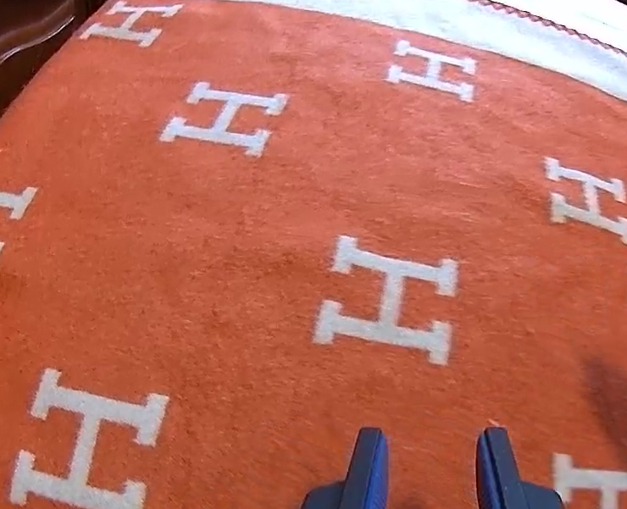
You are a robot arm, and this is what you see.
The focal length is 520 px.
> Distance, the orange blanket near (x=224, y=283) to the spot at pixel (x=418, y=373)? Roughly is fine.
0.07 m
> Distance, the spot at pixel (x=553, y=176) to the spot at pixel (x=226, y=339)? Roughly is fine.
0.17 m
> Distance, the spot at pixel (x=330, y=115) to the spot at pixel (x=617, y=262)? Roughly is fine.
0.15 m
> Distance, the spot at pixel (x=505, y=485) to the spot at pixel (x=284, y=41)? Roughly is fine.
0.25 m
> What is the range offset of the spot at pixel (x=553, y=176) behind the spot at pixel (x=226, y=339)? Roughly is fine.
0.06 m
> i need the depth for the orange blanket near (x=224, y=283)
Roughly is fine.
0.18 m
